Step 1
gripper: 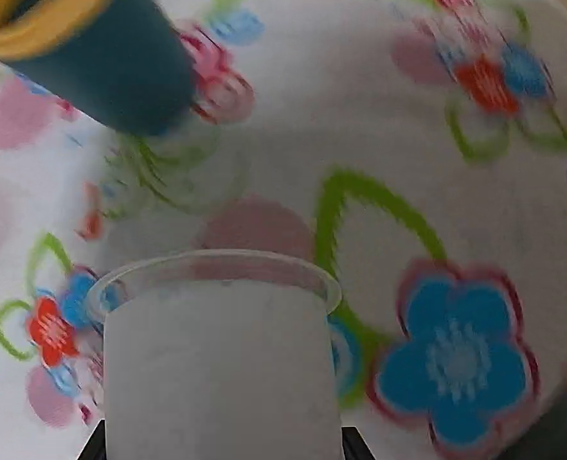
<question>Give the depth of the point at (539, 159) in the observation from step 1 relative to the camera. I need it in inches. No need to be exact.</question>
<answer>7 inches</answer>
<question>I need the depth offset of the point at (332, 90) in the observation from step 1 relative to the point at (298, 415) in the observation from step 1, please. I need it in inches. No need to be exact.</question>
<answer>4 inches</answer>
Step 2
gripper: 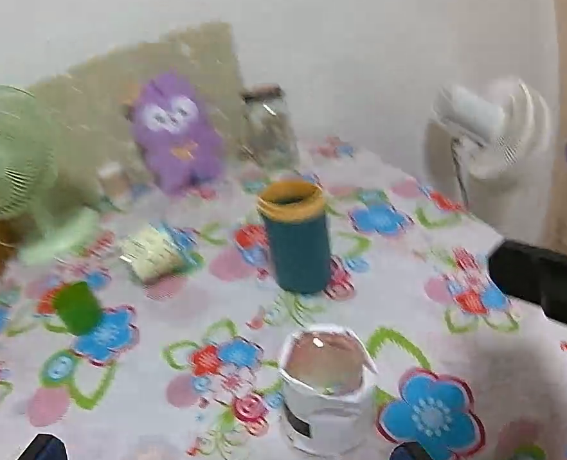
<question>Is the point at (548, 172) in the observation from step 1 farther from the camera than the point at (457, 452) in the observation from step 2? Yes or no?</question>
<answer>No</answer>
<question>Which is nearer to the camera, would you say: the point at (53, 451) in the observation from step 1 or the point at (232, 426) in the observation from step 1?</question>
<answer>The point at (232, 426) in the observation from step 1</answer>
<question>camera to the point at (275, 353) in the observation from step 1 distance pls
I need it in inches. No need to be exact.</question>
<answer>3 inches</answer>
